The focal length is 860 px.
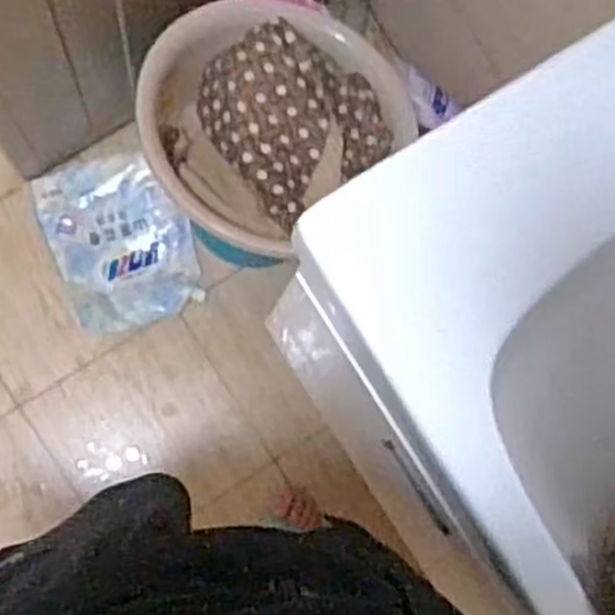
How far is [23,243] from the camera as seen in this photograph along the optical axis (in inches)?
56.32

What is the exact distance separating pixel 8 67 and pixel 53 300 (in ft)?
1.533

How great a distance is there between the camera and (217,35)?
1.131 metres

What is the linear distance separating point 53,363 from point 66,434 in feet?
0.388

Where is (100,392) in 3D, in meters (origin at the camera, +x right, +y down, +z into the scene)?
(-0.344, 0.144, 1.424)

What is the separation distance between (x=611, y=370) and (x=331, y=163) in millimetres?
413

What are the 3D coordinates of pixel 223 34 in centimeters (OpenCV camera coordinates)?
(-10.5, -33.9, 113.0)

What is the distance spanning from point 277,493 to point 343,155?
60.1 centimetres

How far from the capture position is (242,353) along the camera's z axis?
145.1cm

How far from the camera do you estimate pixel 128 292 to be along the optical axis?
1.438 metres

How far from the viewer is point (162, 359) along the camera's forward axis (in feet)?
4.693

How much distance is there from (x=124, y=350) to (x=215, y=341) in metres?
0.150

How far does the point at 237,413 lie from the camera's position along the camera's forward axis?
1435mm

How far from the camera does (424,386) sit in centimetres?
65.0

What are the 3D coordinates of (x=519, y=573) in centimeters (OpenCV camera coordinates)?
(15.7, 19.7, 61.8)

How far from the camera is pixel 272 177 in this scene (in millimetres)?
1076

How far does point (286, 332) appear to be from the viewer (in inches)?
45.18
